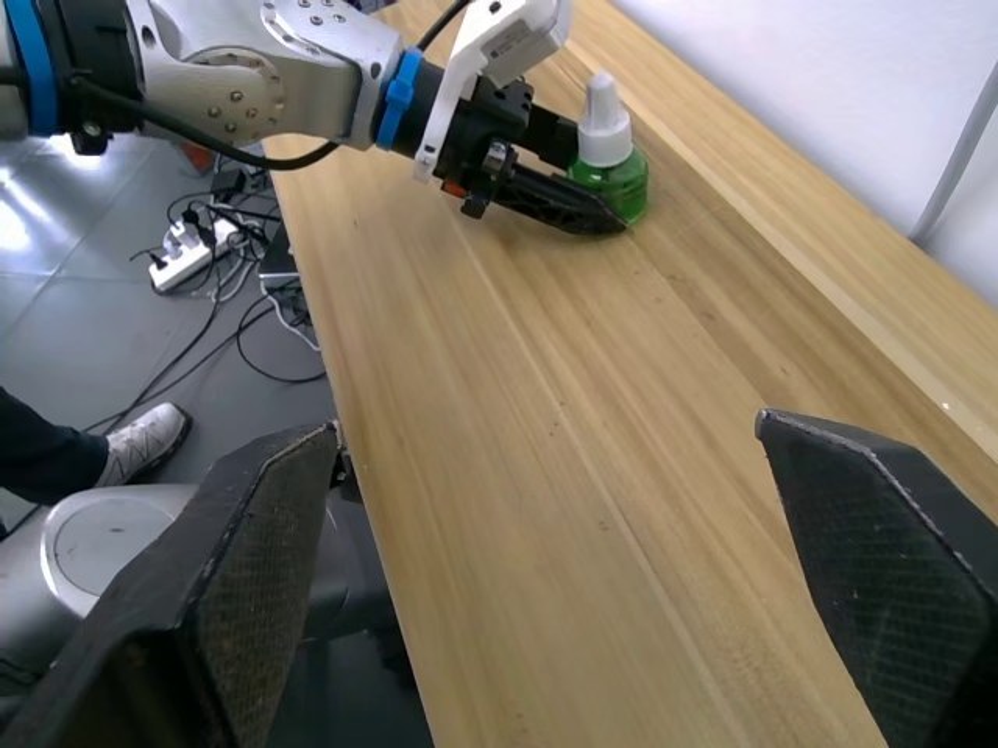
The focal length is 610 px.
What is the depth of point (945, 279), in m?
0.308
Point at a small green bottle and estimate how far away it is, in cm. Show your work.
Location: (612, 167)
Opposite edges: (585, 110), (629, 225)
Apparent span = √((629 − 585)² + (225 − 110)²) = 123 px
Actual span ≈ 7.4 cm
Distance = focal length × actual span / apparent span = 610 × 7.4 / 123 = 36.7 cm
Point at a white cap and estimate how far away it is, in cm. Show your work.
Location: (604, 128)
Opposite edges: (606, 72), (606, 167)
Apparent span = 167 − 72 = 95 px
Actual span ≈ 5.0 cm
Distance = focal length × actual span / apparent span = 610 × 5.0 / 95 = 32.1 cm
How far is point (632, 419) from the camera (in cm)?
30.6
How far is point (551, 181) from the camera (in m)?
0.342
